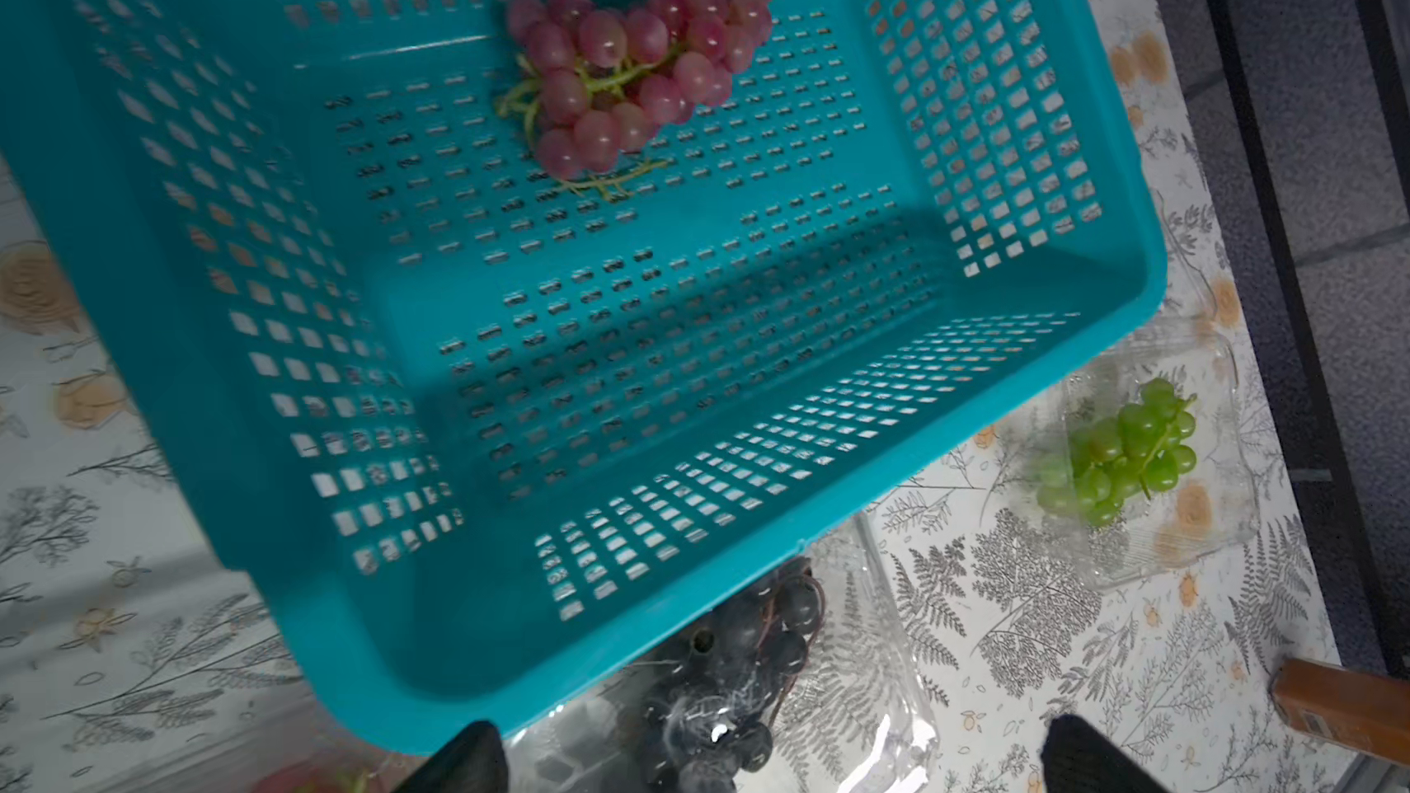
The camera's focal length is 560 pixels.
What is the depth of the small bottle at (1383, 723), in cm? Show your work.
Actual size: about 5.4 cm
Opposite edges: (1373, 755), (1398, 679)
Apparent size = sqrt((1398 - 1373)^2 + (755 - 679)^2) = 80 px
Depth = focal length * actual size / apparent size = 560 * 5.4 / 80 = 37.8 cm
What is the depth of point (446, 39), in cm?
23.8
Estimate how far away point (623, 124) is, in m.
0.240
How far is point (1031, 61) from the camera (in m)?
0.267
